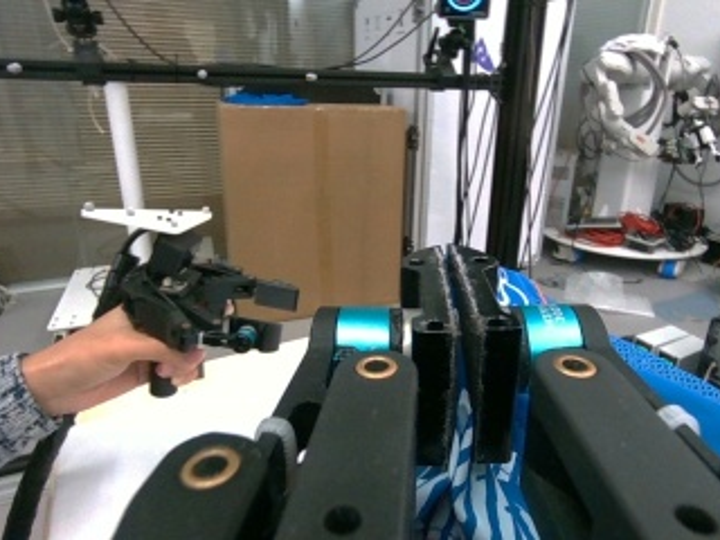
Operator: distance from camera to pixel <311, 102>?
Robot: 204 centimeters
Operator: For this image, determine the depth of pixel <361, 73>.
Robot: 122 centimeters
Operator: Along the optical axis, what's the offset from pixel <70, 415> to pixel <687, 192>?
Robot: 266 centimeters
Operator: From the camera's viewpoint, is pixel <370, 408> closer in than pixel <698, 352>?
Robot: Yep
Operator: From the camera, how far is pixel <509, 239>?
Robot: 147 centimeters
Operator: How far are pixel <361, 73> and pixel <311, 102> from each other?
Robot: 87 centimeters
